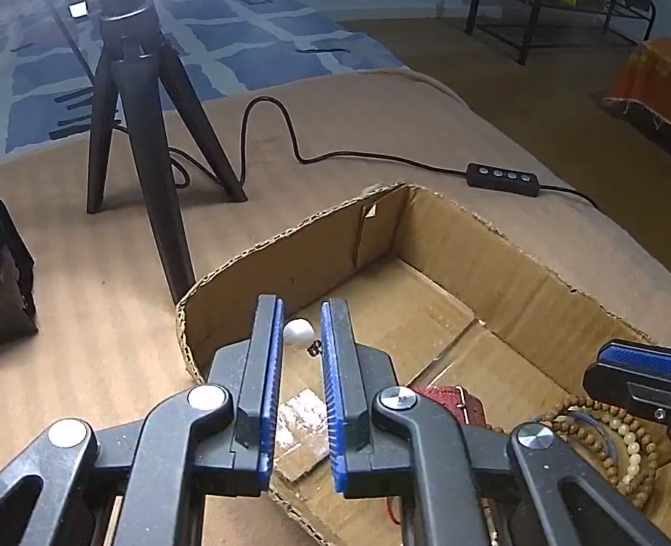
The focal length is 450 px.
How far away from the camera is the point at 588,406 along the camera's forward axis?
0.732 ft

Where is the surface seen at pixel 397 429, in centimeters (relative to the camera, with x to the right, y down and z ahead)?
(1.2, 2.9, 7.8)

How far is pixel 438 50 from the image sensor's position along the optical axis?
154.1cm

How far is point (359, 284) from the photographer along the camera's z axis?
0.949 ft

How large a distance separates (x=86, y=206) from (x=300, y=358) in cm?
21.1

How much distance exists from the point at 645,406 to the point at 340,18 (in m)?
1.867

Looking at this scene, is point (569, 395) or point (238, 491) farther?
point (569, 395)

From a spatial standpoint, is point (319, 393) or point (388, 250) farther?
point (388, 250)

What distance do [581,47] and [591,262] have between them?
7.323 feet

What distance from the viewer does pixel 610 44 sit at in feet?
6.897

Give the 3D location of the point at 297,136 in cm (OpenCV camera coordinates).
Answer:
(-3.5, -12.8, 40.9)

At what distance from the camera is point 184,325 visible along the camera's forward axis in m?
0.187

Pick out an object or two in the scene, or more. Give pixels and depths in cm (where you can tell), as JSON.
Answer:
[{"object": "open cardboard box", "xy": [491, 271], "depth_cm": 26.1}, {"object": "red-strapped watch", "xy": [443, 397]}, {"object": "white pearl earring", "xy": [299, 333], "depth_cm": 13.0}]

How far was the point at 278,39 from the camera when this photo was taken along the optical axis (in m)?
0.617

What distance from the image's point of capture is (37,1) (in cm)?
64.8

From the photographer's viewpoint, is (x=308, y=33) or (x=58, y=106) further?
(x=308, y=33)

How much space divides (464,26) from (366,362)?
7.011ft

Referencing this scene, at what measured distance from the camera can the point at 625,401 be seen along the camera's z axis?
146 millimetres
